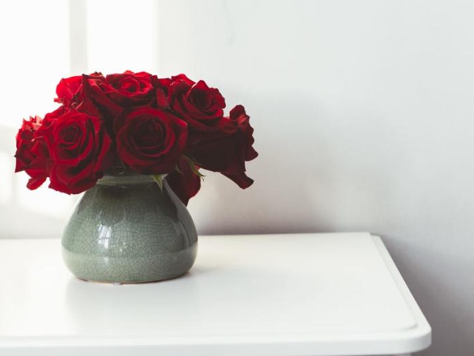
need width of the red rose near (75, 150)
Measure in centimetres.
7.6 cm.
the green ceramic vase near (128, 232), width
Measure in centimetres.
13.0 cm.
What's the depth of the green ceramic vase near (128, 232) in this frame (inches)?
43.4 in.
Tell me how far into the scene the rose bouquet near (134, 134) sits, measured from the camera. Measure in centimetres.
106.0 cm.
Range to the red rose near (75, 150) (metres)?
1.046 m.
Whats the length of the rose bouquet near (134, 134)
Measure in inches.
8.8 in.
